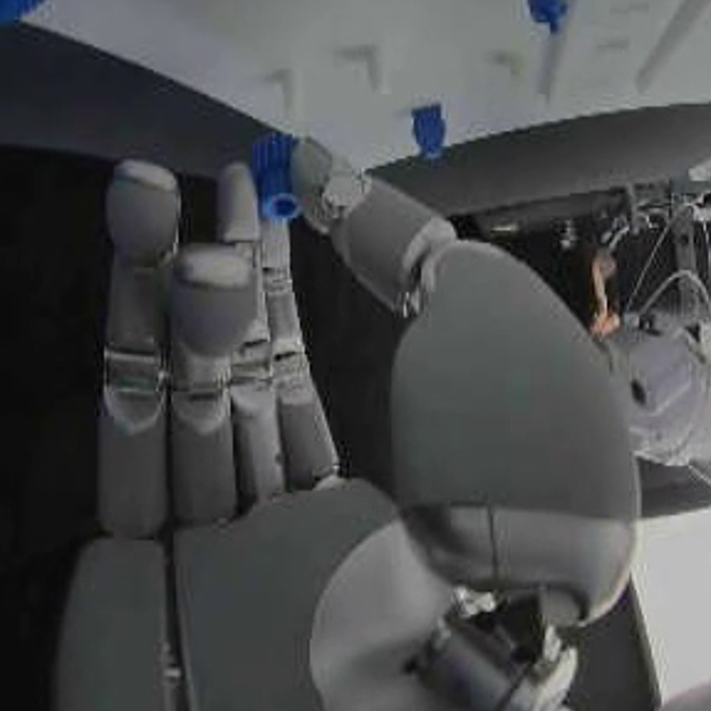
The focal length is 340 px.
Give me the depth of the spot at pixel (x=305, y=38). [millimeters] 107
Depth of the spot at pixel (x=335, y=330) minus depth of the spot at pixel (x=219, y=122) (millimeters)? 843
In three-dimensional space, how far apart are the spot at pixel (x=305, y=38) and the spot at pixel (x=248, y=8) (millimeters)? 28
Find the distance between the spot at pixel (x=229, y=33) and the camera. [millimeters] 95
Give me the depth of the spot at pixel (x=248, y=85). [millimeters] 133
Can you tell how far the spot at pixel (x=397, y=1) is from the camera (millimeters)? 92
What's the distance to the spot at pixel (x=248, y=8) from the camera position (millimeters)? 86
